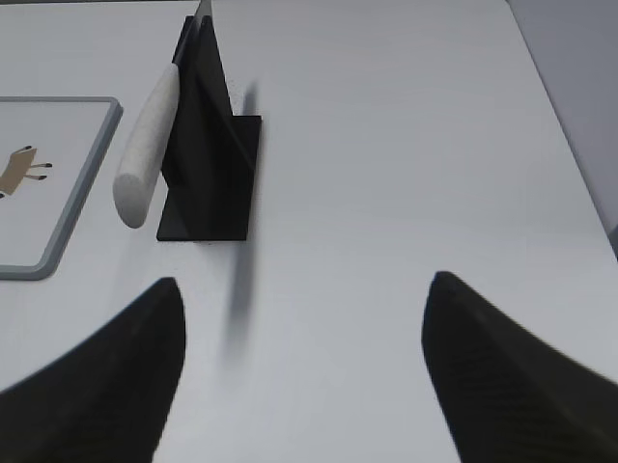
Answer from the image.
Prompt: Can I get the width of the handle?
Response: 2.3 cm.

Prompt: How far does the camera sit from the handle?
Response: 27.2 cm.

